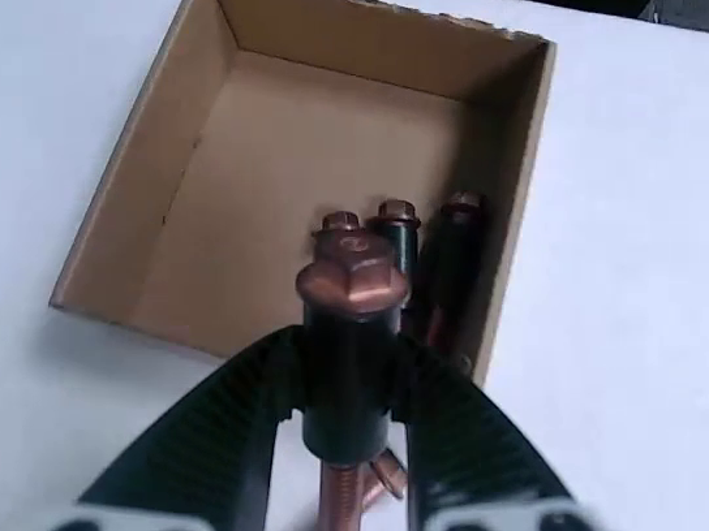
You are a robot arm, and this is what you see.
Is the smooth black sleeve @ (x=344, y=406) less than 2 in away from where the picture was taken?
no
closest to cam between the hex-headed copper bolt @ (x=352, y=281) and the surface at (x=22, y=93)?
the hex-headed copper bolt @ (x=352, y=281)
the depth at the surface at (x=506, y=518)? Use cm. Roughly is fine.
about 8 cm
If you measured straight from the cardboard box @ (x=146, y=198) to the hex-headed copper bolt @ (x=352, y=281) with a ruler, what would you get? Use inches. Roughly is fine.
about 7 in
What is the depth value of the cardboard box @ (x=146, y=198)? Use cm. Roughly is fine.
about 26 cm
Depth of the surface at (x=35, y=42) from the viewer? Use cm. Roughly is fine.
about 32 cm
